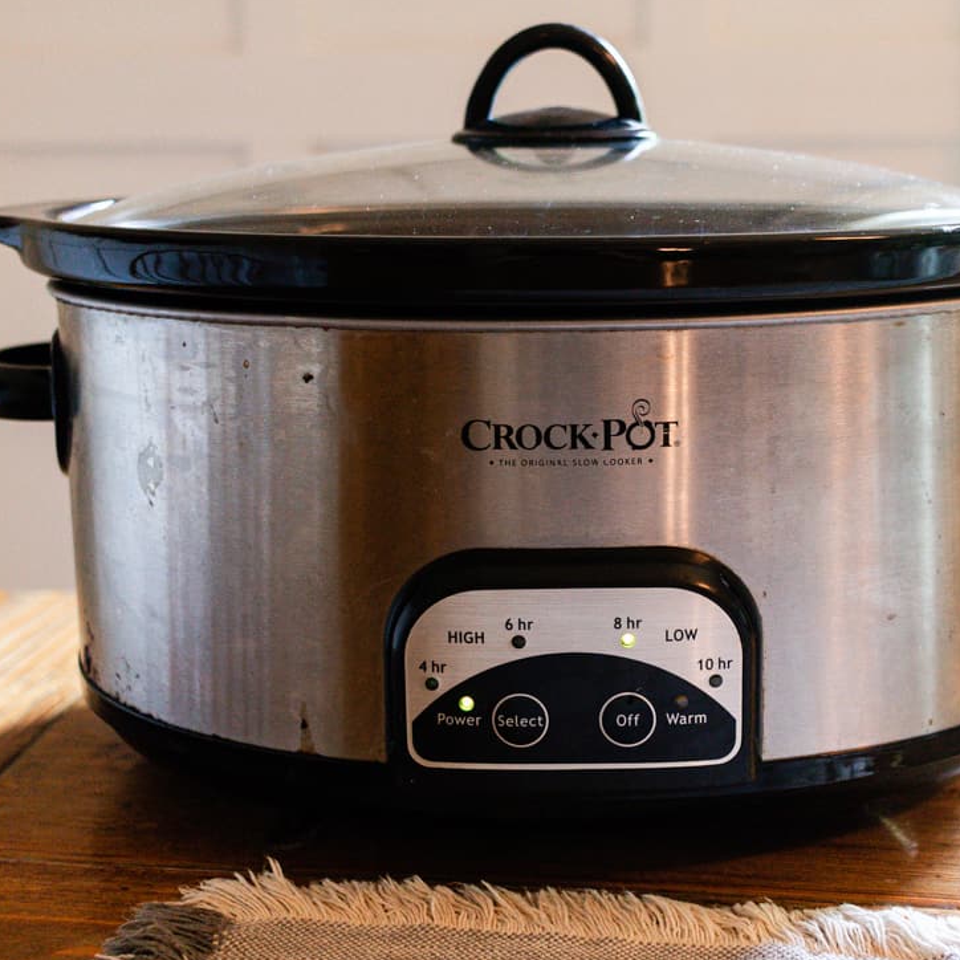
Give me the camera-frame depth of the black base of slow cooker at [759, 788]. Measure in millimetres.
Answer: 827 mm
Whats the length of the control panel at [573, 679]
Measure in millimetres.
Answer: 118 mm
